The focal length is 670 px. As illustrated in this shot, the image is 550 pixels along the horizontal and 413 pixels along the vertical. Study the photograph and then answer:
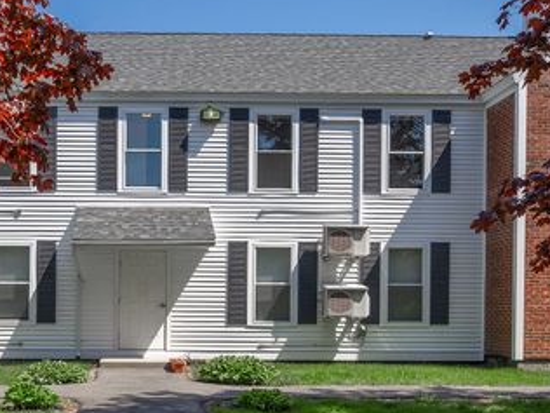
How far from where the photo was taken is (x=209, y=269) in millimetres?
14092

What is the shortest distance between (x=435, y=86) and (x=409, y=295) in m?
4.49

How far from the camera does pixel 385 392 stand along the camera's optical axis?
10632mm

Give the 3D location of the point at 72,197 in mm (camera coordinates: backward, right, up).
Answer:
(-13631, -4263, 198)

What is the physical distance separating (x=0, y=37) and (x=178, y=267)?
9.37m

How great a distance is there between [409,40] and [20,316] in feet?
39.6

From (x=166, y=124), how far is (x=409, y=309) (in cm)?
648

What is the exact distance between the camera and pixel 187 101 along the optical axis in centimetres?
1419

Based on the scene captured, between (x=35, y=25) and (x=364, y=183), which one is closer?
(x=35, y=25)

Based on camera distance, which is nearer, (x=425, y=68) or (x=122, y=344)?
(x=122, y=344)

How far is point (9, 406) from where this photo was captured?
26.7ft

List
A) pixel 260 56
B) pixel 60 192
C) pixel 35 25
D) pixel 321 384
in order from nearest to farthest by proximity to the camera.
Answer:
pixel 35 25, pixel 321 384, pixel 60 192, pixel 260 56

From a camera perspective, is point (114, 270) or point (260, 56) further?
point (260, 56)

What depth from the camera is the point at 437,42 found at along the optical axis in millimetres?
18371

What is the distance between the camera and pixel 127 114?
550 inches

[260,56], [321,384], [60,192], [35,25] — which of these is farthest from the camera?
[260,56]

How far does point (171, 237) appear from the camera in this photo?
12735 millimetres

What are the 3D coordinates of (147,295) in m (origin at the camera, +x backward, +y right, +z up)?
(-13.87, -2.71, -1.88)

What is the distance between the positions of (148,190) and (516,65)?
30.8ft

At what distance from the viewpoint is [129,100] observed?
13927 mm

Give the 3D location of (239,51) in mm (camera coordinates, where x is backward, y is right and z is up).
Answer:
(-16779, -942, 3774)

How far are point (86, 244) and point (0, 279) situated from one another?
2248 millimetres

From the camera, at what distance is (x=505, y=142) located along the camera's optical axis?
14806 millimetres
